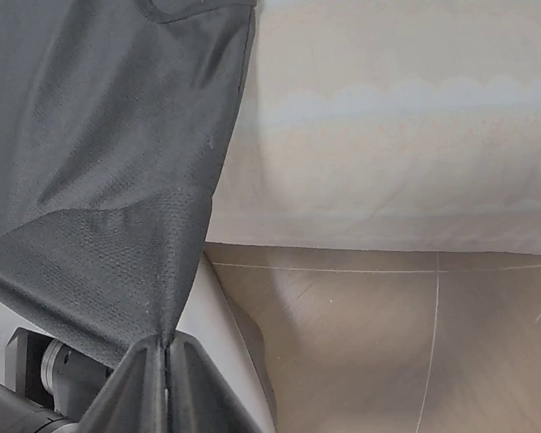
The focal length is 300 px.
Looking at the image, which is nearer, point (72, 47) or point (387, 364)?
point (72, 47)

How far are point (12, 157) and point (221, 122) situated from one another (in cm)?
16.7

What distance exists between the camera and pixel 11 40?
187mm

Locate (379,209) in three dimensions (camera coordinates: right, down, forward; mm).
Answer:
(63, -3, 178)

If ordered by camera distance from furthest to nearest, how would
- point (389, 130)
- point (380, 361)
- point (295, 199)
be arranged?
point (380, 361) → point (295, 199) → point (389, 130)

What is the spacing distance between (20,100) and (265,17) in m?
0.201

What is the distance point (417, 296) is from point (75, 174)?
1.970 feet

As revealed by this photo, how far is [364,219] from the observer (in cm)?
18.7

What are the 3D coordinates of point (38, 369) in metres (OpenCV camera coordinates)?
(-0.337, 0.258, 0.346)

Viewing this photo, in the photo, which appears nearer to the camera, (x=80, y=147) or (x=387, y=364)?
(x=80, y=147)

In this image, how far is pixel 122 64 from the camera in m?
0.155

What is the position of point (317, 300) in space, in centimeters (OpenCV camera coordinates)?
(8.8, 14.8, 55.1)

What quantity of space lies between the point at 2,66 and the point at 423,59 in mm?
340

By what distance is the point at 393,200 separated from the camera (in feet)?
0.563

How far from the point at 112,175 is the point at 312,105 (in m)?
0.114

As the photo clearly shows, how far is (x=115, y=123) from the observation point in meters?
0.153

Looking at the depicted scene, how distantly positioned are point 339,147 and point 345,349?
1.555 ft

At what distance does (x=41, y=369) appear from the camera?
0.349 m

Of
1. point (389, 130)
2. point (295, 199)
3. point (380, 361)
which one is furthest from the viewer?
point (380, 361)

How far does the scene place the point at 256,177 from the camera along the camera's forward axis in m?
0.162

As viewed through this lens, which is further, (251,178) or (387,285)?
(387,285)

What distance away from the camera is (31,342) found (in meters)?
0.340

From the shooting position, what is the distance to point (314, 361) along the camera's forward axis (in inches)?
20.93
